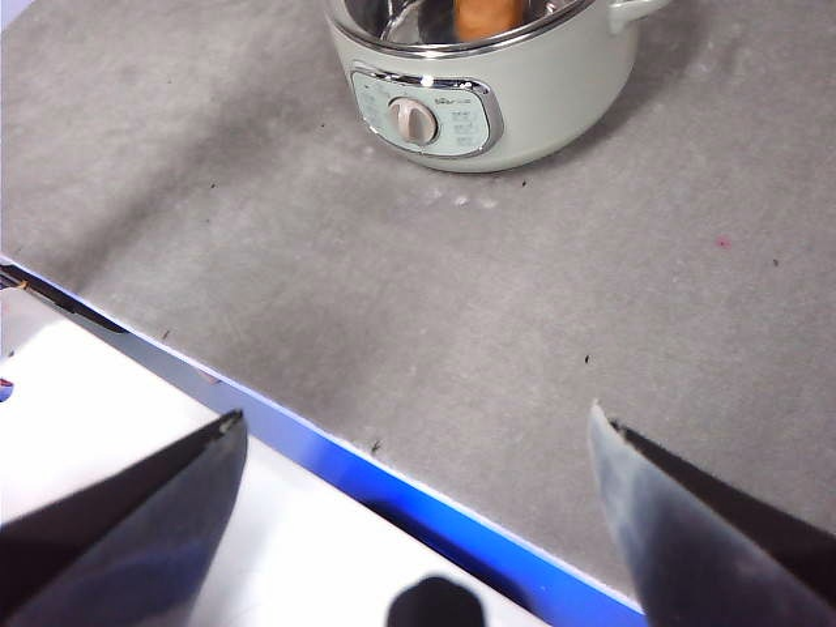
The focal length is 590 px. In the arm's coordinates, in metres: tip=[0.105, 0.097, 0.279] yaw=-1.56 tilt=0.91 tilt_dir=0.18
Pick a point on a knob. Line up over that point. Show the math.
Knob: at (416, 124)
Spot straight below the gripper: (512, 567)
Gap right in the image ≈ -0.046 m
Gap up in the image ≈ 0.290 m
Image right, in the arm's axes = (cos(yaw), sin(yaw)) = (cos(-1.56), sin(-1.56)) = (0.011, -1.000)
Image up, in the arm's axes = (-sin(yaw), cos(yaw)) = (1.000, 0.011)
Move = gap right × image right + gap up × image up = -0.046 × (0.011, -1.000) + 0.290 × (1.000, 0.011) = (0.289, 0.049) m
Goal = tip + move = (0.105, 0.097) + (0.289, 0.049) = (0.394, 0.146) m
Distance to move = √(0.289² + 0.049²) = 0.293 m
Lined up already (within 0.02 m)? 0.293 ≥ 0.02, so no
